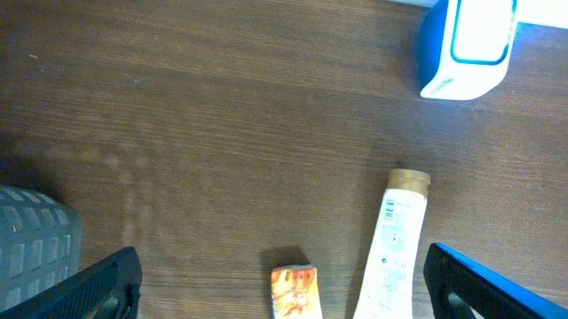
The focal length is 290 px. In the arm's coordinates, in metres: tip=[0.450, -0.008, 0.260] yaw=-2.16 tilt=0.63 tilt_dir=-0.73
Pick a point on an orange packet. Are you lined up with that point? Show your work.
Orange packet: pixel (296, 305)
Going straight down, the gripper lands at: (262, 221)
Gap right in the picture: about 0.041 m
Gap up in the picture: about -0.093 m
Picture right, in the arm's axes = (cos(yaw), sin(yaw)) = (cos(-2.16), sin(-2.16)) = (-0.556, -0.831)
Picture up, in the arm's axes = (-sin(yaw), cos(yaw)) = (0.831, -0.556)
Move = gap right * picture right + gap up * picture up = 0.041 * (-0.556, -0.831) + (-0.093) * (0.831, -0.556) = (-0.100, 0.018) m
New position = tip + move = (0.450, -0.008) + (-0.100, 0.018) = (0.350, 0.010) m
Distance to move = sqrt((-0.100)^2 + 0.018^2) = 0.102 m
Lined up (within 0.02 m)? 0.102 >= 0.02, so no
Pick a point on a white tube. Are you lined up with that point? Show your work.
White tube: pixel (385, 297)
Going straight down, the gripper lands at: (262, 221)
Gap right in the picture: about 0.146 m
Gap up in the picture: about -0.087 m
Picture right, in the arm's axes = (cos(yaw), sin(yaw)) = (cos(-2.16), sin(-2.16)) = (-0.556, -0.831)
Picture up, in the arm's axes = (-sin(yaw), cos(yaw)) = (0.831, -0.556)
Move = gap right * picture right + gap up * picture up = 0.146 * (-0.556, -0.831) + (-0.087) * (0.831, -0.556) = (-0.153, -0.073) m
New position = tip + move = (0.450, -0.008) + (-0.153, -0.073) = (0.297, -0.081) m
Distance to move = sqrt((-0.153)^2 + (-0.073)^2) = 0.170 m
Lined up (within 0.02 m)? 0.170 >= 0.02, so no
